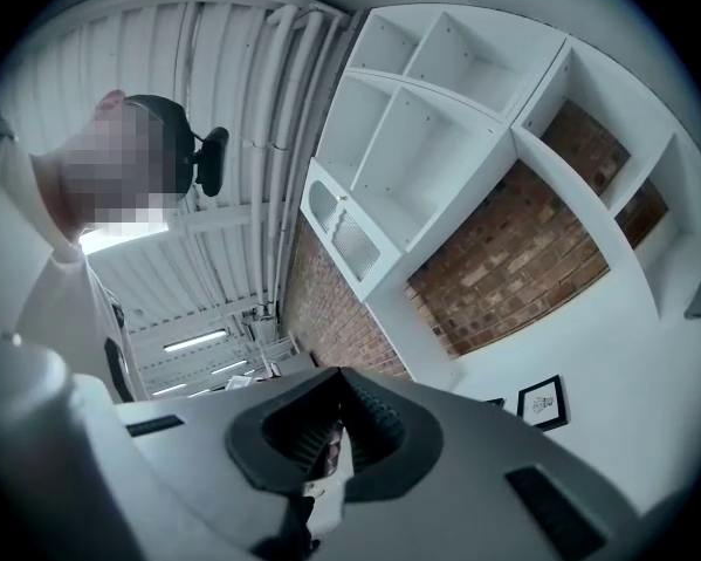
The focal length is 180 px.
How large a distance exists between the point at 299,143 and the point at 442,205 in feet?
4.349

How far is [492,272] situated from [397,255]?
1.332 ft

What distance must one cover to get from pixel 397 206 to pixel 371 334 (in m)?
0.916

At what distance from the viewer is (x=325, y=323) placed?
190.6cm

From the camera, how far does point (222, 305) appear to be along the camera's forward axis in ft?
9.668

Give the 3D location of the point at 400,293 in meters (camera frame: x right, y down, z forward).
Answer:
(0.245, 0.062, 0.846)

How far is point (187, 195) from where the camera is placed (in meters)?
1.249

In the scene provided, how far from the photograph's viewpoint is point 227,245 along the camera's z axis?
2.010m

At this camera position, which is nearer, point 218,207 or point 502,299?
point 502,299

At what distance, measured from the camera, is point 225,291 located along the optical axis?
2.670 metres

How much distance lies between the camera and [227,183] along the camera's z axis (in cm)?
142.5

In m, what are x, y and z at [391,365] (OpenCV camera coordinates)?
(0.297, 0.612, 1.183)

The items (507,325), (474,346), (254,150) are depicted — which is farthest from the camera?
(254,150)

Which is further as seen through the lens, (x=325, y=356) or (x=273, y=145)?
(x=325, y=356)

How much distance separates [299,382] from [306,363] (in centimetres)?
274.2

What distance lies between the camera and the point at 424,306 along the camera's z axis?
2.840ft

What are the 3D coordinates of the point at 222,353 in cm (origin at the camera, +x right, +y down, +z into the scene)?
(-356.9, 203.3, 408.9)

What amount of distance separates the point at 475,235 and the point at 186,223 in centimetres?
230.7

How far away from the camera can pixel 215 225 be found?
5.109ft

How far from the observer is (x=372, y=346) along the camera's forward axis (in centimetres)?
130.6

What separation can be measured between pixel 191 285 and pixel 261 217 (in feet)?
5.550

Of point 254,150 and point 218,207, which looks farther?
point 218,207

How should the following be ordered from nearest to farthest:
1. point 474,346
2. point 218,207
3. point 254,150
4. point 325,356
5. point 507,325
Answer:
1. point 507,325
2. point 474,346
3. point 254,150
4. point 218,207
5. point 325,356
